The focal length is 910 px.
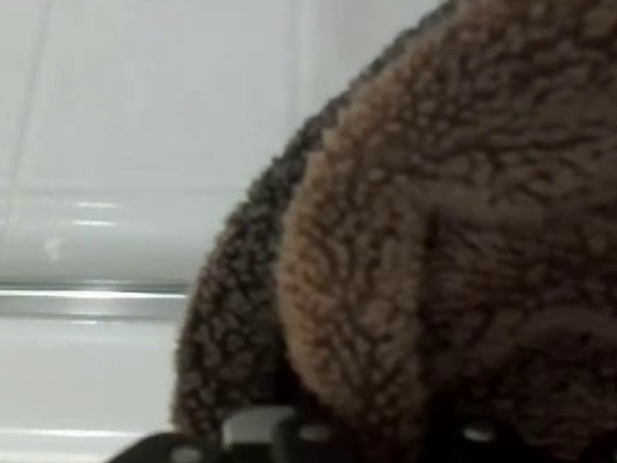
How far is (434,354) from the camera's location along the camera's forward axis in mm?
142

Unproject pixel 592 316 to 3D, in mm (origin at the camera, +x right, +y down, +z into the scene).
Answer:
(43, 13, 148)

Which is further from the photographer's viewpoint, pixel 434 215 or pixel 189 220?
pixel 189 220

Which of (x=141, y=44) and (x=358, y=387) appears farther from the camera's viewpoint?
(x=141, y=44)

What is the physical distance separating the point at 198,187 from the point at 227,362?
234mm

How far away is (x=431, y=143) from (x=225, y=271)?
0.035 metres

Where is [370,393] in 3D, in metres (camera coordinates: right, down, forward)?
(0.009, 0.024, 0.134)

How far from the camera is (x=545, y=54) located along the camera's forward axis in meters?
0.117

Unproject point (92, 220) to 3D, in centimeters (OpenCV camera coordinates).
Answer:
(-8.6, -0.4, 35.6)

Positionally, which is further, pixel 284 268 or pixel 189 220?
pixel 189 220

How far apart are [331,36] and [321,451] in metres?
0.309

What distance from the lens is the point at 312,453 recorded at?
0.392 feet

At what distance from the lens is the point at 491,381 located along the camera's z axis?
150mm

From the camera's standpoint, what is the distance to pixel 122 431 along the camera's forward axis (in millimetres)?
315

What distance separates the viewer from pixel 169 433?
121 mm

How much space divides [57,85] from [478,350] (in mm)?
290

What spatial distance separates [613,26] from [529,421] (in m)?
0.067

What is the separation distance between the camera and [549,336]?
0.148 meters

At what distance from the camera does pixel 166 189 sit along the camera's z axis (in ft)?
1.196

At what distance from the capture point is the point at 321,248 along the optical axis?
12.7 cm
